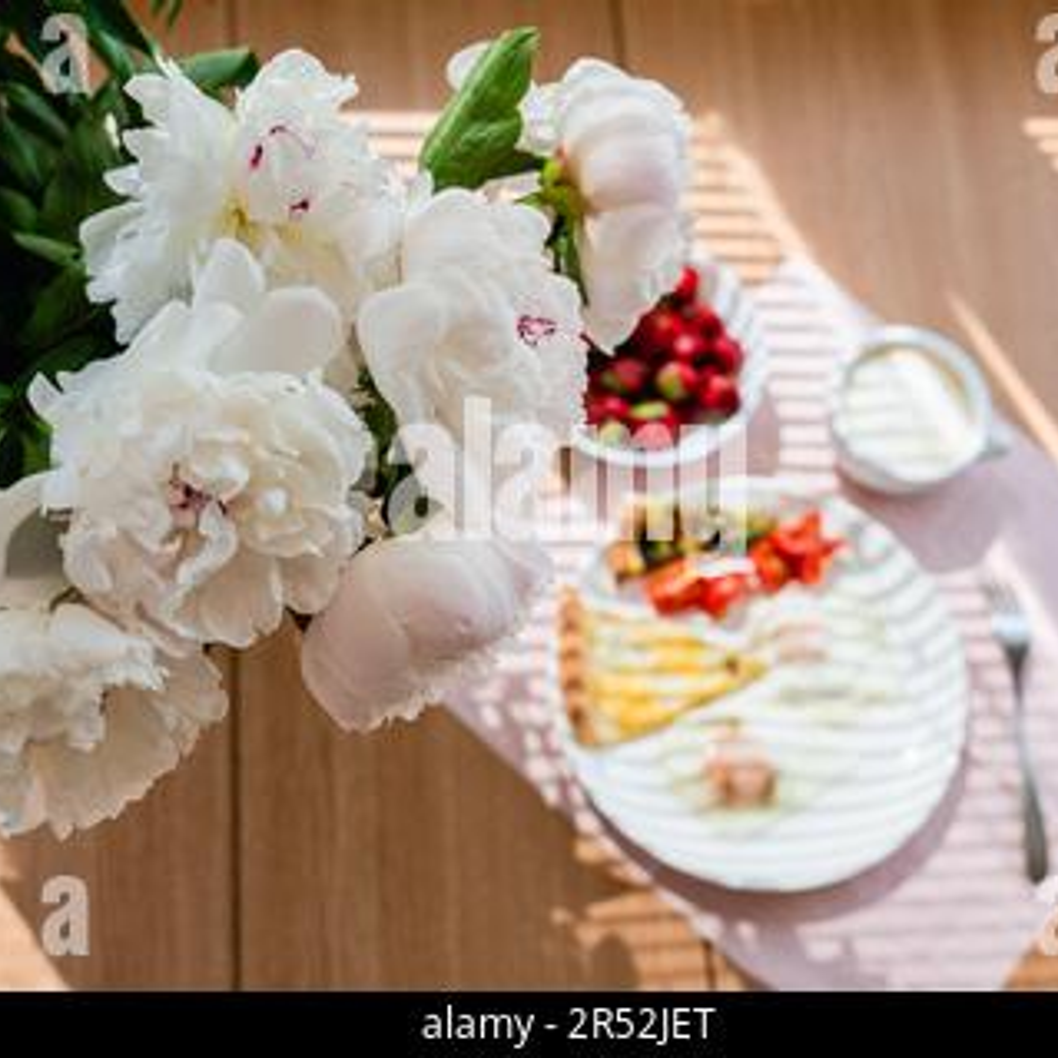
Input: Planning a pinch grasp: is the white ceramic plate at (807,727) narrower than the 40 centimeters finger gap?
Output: yes
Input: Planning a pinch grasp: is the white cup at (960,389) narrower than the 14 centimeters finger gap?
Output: yes
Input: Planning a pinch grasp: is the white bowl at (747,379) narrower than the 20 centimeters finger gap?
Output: yes
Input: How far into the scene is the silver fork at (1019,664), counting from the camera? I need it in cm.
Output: 147.6 centimeters
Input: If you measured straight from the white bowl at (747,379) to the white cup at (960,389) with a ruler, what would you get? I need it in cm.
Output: 14.2 centimeters
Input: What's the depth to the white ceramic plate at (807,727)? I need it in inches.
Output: 56.7 inches
